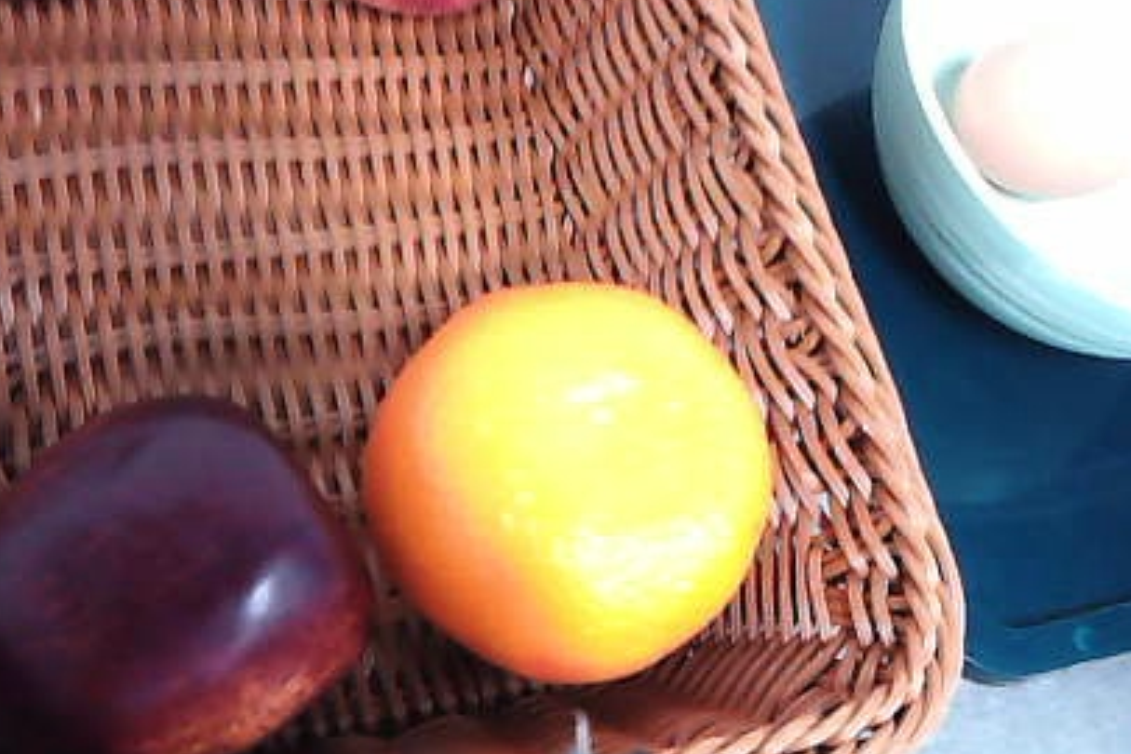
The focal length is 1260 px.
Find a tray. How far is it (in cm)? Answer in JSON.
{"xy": [1129, 504], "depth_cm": 34.3}
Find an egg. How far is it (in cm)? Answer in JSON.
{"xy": [1062, 107], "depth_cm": 36.6}
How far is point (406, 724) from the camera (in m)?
0.257
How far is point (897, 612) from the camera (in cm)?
24.5
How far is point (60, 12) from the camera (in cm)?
28.4
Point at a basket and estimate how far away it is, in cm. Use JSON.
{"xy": [6, 219], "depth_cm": 26.5}
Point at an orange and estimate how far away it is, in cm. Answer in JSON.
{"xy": [565, 462], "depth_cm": 22.0}
